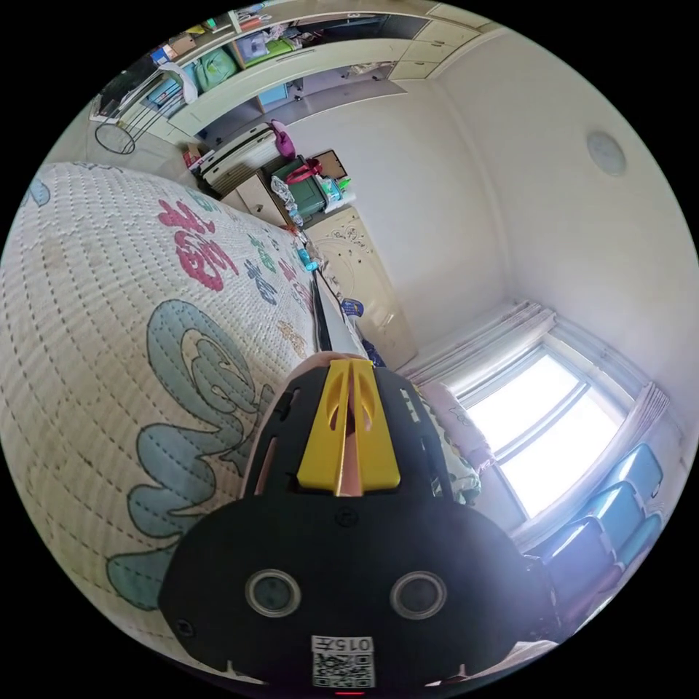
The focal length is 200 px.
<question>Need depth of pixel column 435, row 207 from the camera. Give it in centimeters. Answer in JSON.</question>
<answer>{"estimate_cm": 200.8}</answer>
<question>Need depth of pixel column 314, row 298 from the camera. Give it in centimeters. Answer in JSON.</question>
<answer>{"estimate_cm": 77.5}</answer>
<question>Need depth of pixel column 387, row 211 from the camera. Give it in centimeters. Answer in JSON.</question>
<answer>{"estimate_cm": 199.7}</answer>
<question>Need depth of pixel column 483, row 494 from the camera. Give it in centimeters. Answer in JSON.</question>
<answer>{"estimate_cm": 133.0}</answer>
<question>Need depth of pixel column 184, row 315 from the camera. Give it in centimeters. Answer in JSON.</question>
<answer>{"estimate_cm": 12.2}</answer>
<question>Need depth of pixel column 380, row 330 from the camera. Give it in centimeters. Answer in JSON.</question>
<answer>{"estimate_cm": 269.3}</answer>
